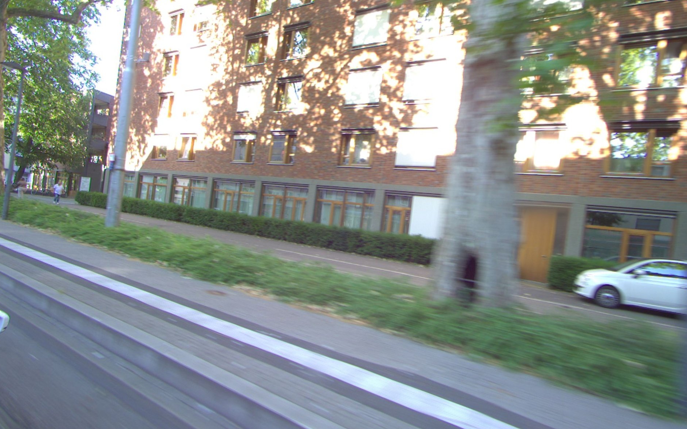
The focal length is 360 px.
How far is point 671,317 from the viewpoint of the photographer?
9209 millimetres

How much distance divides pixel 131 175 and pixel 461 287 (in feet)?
104

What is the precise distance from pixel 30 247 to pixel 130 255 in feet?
5.71

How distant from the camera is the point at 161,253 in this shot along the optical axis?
681 cm

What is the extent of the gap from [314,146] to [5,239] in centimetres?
1422

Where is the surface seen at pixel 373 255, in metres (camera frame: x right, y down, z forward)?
(1.31, 1.69, 15.48)

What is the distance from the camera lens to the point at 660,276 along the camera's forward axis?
9190 millimetres

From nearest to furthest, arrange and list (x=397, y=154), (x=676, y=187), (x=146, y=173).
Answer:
(x=676, y=187) → (x=397, y=154) → (x=146, y=173)

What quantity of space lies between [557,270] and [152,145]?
92.4 feet

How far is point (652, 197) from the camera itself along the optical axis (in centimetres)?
1226

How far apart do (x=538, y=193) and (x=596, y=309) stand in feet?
19.2

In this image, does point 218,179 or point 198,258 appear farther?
point 218,179

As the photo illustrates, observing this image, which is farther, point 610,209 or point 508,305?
point 610,209

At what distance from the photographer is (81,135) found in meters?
41.8

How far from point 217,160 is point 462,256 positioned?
22.3 metres

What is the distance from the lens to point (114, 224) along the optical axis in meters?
8.85

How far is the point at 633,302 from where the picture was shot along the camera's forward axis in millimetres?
9314

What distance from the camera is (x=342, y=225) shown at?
18.8 meters

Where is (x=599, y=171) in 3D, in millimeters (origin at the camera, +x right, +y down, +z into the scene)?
(9365, -1526, 13139)

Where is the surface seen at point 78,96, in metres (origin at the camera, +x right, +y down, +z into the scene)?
(-30.26, -12.97, 41.67)

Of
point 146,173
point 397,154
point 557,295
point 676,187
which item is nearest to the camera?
point 557,295

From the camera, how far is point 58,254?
646 cm
